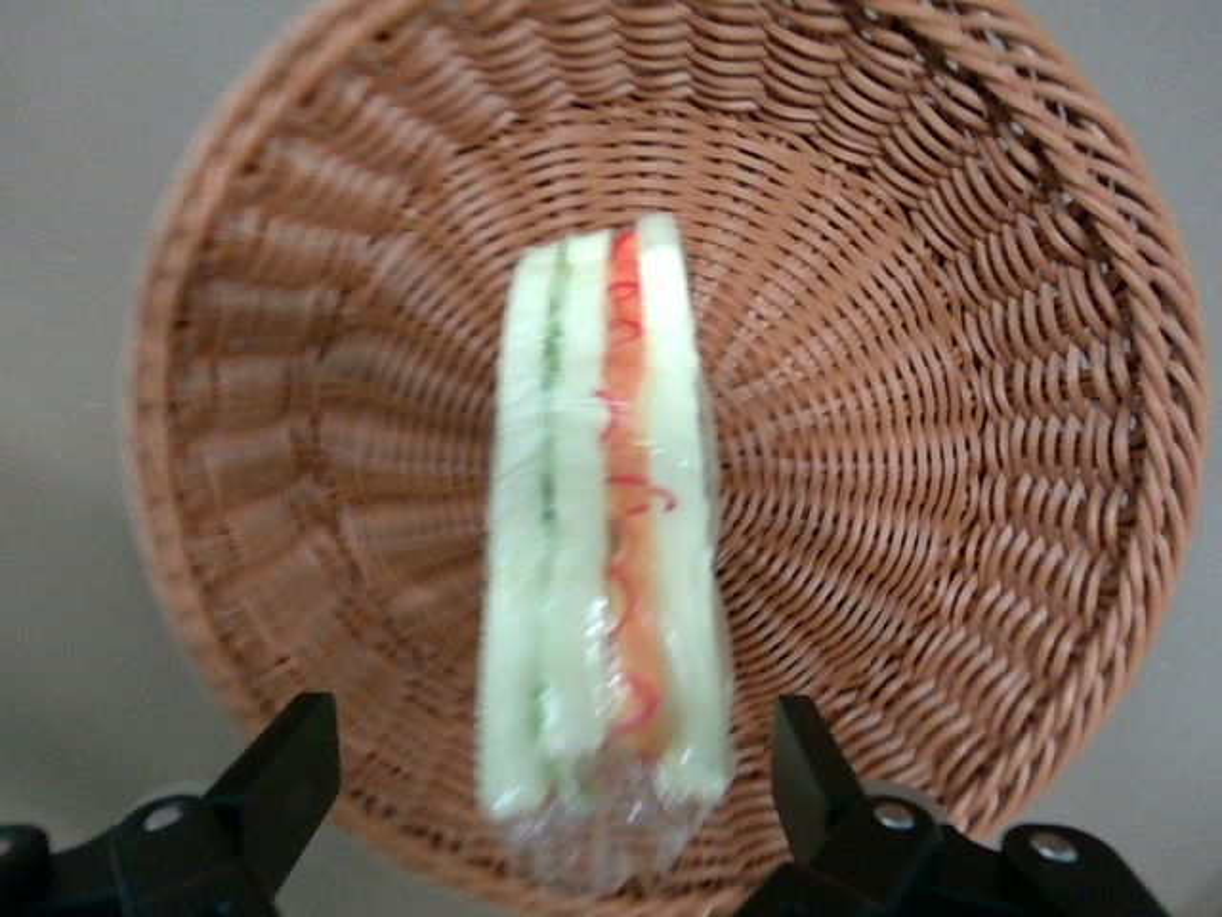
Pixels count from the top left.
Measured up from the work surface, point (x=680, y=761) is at 117 millimeters.
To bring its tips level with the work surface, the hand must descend 102 millimeters.
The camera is 248 millimeters above the work surface.
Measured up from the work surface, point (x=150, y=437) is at 49 millimeters.
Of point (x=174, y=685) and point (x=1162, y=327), point (x=1162, y=327) is higher.
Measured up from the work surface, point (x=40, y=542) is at 0 millimeters.
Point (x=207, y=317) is 42 millimeters above the work surface.
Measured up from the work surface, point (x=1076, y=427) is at 35 millimeters.
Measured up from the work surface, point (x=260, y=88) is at 53 millimeters.
